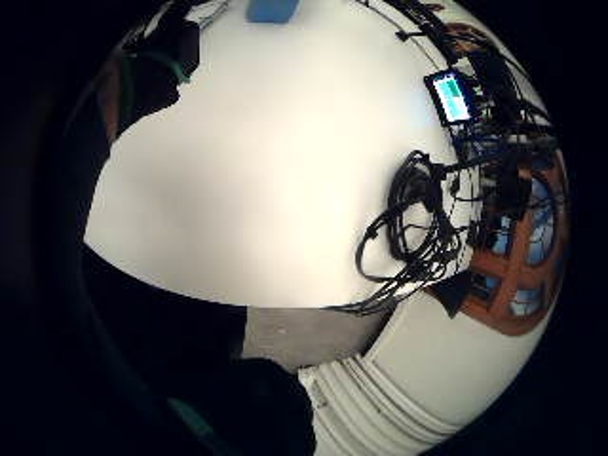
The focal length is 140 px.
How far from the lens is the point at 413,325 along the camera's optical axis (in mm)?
837

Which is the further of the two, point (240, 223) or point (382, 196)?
point (382, 196)

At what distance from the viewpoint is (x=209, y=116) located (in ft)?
0.263

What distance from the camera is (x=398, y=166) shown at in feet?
0.494

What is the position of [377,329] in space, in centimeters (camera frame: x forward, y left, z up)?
(112.4, -69.2, -111.5)

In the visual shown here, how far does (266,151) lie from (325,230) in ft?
0.277

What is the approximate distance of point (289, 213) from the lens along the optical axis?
0.117 m

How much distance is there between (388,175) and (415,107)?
6.10 inches

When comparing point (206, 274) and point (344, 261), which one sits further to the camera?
point (344, 261)

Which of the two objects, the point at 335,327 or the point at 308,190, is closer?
the point at 308,190

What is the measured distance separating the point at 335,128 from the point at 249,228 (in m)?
0.117

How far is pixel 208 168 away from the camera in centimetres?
8.9

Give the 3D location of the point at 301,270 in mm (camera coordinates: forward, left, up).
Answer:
(129, 7, -48)

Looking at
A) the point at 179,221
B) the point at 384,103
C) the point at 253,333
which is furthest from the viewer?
the point at 253,333

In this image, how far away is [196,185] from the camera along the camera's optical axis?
0.088m

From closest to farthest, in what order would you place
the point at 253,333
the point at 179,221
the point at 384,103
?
1. the point at 179,221
2. the point at 384,103
3. the point at 253,333

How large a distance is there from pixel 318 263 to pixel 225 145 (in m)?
0.129

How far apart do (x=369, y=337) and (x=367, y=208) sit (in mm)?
1660

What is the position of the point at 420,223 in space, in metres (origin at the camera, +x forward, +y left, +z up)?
(0.186, -0.174, -0.006)

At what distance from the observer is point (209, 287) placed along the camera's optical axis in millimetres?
100

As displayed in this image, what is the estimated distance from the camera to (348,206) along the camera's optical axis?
0.134 metres

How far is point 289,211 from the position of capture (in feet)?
0.382
